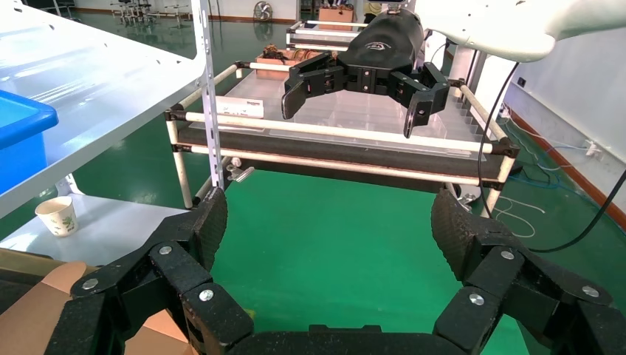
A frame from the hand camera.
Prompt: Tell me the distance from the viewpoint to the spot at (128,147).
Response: 2.45 m

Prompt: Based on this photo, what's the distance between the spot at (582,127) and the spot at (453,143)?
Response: 2.15 m

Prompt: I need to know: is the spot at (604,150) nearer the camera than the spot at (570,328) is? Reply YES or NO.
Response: NO

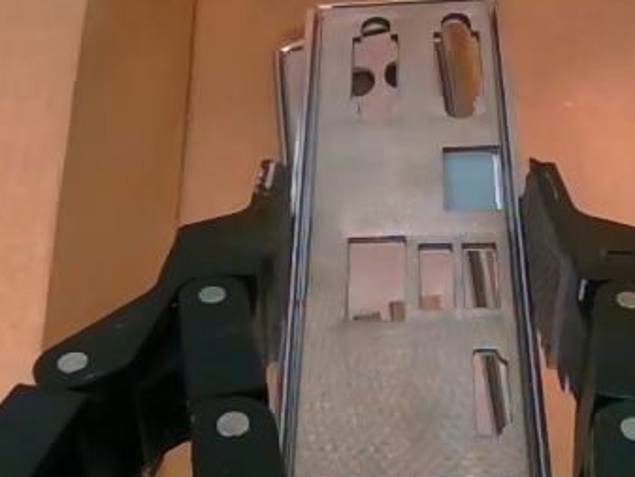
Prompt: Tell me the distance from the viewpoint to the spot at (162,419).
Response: 0.12 m

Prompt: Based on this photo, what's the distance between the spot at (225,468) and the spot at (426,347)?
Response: 0.06 m

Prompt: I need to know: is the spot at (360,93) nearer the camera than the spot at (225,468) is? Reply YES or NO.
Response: NO

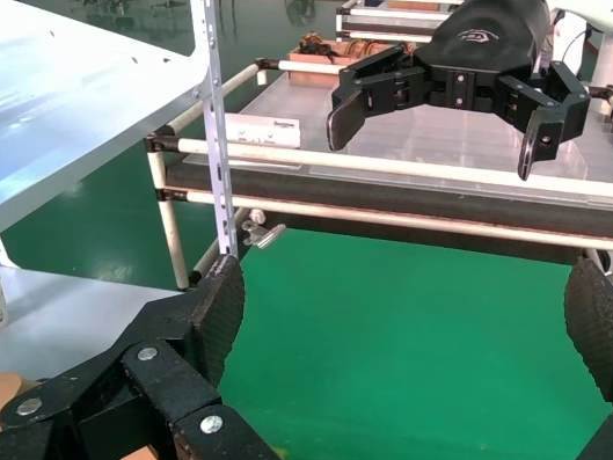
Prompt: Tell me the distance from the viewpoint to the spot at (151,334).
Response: 0.12 m

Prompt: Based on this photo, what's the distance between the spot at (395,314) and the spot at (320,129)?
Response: 0.65 m

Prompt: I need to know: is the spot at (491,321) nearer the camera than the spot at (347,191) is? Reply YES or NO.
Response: YES

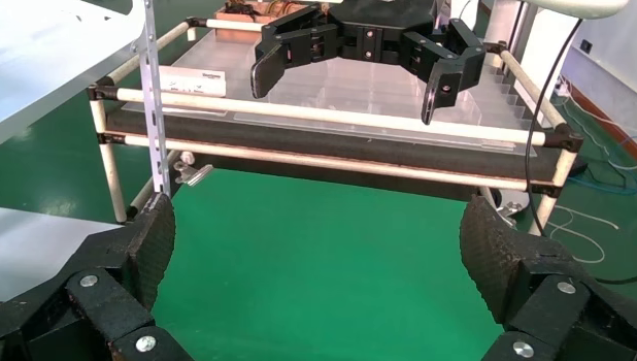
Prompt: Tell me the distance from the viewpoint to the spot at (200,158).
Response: 1.12 m

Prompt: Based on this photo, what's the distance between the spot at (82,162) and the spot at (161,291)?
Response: 1.93 m

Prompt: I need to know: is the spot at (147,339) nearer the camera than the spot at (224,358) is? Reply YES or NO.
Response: YES

